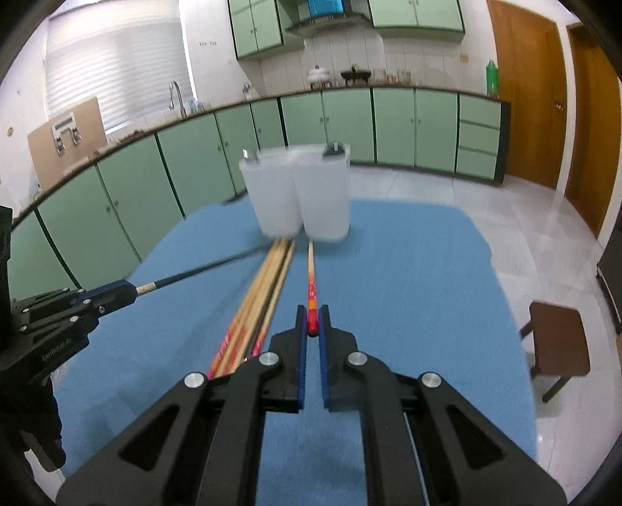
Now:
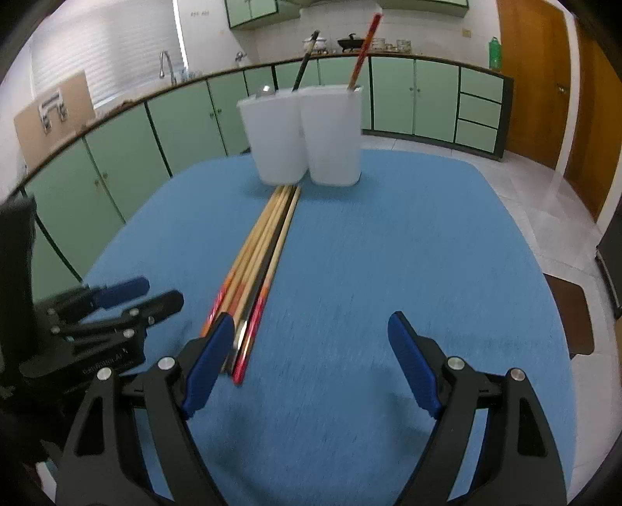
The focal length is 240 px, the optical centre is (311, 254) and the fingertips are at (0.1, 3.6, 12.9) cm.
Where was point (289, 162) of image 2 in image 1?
[286, 219]
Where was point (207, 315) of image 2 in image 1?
[216, 354]
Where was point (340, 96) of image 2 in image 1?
[328, 166]
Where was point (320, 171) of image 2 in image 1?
[312, 228]
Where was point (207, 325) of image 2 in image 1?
[216, 361]
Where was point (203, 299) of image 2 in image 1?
[213, 341]
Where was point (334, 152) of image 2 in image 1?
[322, 212]
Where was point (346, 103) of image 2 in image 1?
[334, 171]
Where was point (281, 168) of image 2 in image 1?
[279, 224]
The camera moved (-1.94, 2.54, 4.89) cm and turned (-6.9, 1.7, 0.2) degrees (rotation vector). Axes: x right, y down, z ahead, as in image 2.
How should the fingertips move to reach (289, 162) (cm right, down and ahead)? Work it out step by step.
Match in image 1: (286, 219)
Lens distortion: too large to triangulate
Estimated depth ≈ 29.1 cm
Right of the camera ≈ -2.9 cm
Down from the camera ≈ -11.9 cm
Offset = (right, down, depth) - fingertips = (-2.9, -11.9, 29.1) - (0.1, 3.6, 12.9) = (-3.0, -15.5, 16.2) cm
Between the fingers? no
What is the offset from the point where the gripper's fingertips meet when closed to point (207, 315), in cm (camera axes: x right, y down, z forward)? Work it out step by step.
Match in image 1: (216, 354)
Lens distortion: too large to triangulate
Estimated depth ≈ 17.7 cm
Right of the camera ≈ -8.4 cm
Down from the camera ≈ 5.0 cm
Offset = (right, down, depth) - fingertips = (-8.4, 5.0, 17.7) - (0.1, 3.6, 12.9) = (-8.5, 1.4, 4.8) cm
Between the fingers? no
